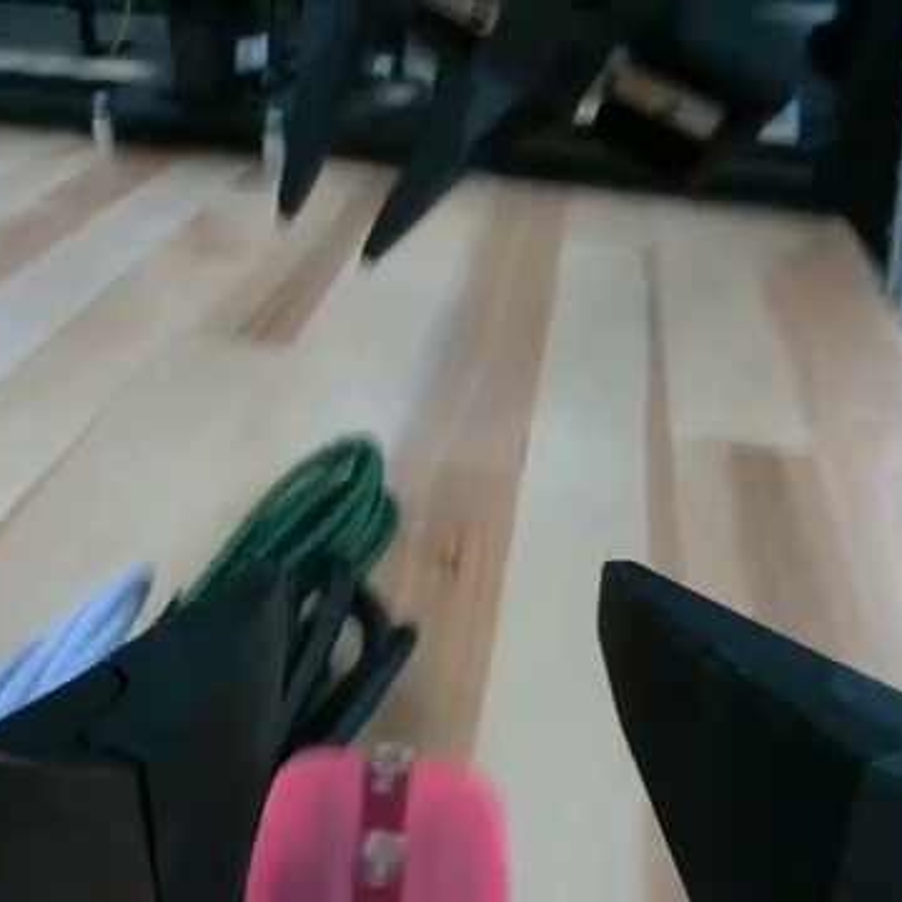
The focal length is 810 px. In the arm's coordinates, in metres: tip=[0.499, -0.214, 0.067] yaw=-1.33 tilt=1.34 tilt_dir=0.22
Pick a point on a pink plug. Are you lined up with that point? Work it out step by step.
Pink plug: pixel (377, 835)
Going straight down, the gripper lands at: (405, 871)
Error right in the image ≈ -0.007 m
Error up in the image ≈ -0.018 m (measured parallel to the ground, though from here the point appears above the landing spot)
Image right, in the arm's axes = (cos(yaw), sin(yaw)) = (cos(-1.33), sin(-1.33)) = (0.238, -0.971)
Image up, in the arm's axes = (-sin(yaw), cos(yaw)) = (0.971, 0.238)
Move = error right · image right + error up · image up = -0.007 · (0.238, -0.971) + (-0.018) · (0.971, 0.238) = (-0.019, 0.003) m
New position = tip + move = (0.499, -0.214) + (-0.019, 0.003) = (0.480, -0.211) m
Length of the move = √((-0.019)² + 0.003²) = 0.019 m
Lined up (within 0.02 m)? 0.019 < 0.02, so yes
